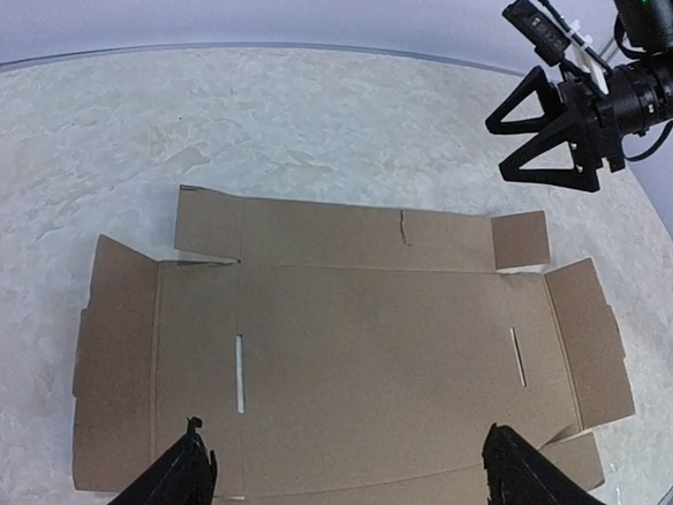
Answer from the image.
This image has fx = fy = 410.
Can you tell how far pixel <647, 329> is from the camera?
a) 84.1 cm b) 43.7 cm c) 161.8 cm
b
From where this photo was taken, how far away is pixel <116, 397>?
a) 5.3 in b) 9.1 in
b
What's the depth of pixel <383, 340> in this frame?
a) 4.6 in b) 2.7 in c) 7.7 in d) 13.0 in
d
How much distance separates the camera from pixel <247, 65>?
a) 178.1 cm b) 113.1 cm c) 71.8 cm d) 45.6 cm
d
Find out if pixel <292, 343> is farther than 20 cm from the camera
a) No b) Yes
b
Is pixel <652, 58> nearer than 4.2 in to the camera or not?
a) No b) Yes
a
